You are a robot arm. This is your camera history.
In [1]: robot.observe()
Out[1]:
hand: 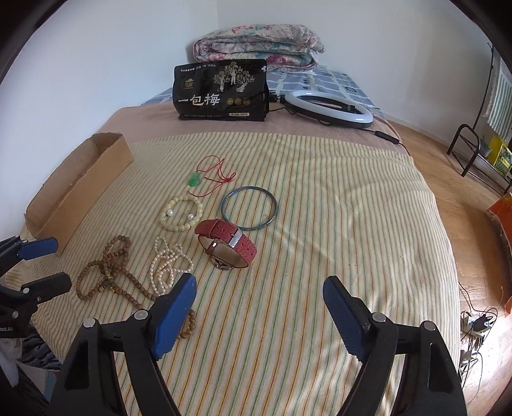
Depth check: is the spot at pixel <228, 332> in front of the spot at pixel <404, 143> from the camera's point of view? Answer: Yep
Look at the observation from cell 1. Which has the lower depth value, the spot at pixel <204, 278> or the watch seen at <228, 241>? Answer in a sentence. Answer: Of the spot at pixel <204, 278> and the watch seen at <228, 241>, nearest the camera position is the watch seen at <228, 241>.
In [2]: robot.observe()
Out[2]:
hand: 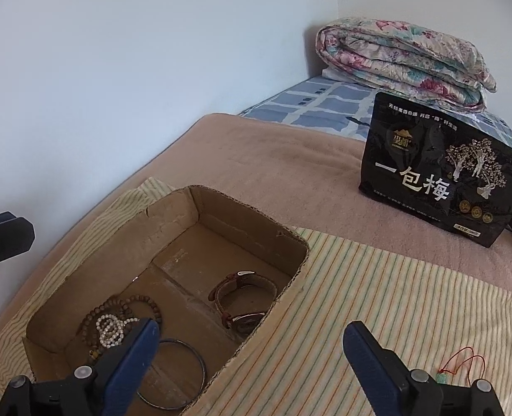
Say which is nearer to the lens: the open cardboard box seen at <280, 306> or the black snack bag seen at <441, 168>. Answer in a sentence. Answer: Depth-wise, of the open cardboard box seen at <280, 306> and the black snack bag seen at <441, 168>, the nearer is the open cardboard box.
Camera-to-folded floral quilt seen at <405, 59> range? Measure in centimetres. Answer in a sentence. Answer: In camera coordinates, the folded floral quilt seen at <405, 59> has a depth of 74.4 cm.
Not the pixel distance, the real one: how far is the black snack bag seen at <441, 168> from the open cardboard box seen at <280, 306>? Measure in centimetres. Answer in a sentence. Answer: The black snack bag seen at <441, 168> and the open cardboard box seen at <280, 306> are 27.3 cm apart.
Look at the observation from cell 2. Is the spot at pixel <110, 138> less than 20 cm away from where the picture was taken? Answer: Nope
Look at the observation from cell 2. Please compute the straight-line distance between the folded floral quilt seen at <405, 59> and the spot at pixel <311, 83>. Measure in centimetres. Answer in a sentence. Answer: The real-world distance between the folded floral quilt seen at <405, 59> and the spot at pixel <311, 83> is approximately 40.0 cm.
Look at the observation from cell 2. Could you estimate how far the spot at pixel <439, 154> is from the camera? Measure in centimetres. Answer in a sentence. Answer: The spot at pixel <439, 154> has a depth from the camera of 26.8 cm.
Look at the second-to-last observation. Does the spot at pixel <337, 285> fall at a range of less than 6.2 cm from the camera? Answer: Nope
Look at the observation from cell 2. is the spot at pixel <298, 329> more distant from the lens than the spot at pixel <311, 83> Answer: Nope
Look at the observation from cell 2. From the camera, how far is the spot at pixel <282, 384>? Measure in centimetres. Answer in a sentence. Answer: Relative to the camera, the spot at pixel <282, 384> sits at a depth of 17.6 cm.
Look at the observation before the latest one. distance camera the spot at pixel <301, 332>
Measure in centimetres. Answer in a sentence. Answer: Seen from the camera, the spot at pixel <301, 332> lies at a depth of 16.1 cm.
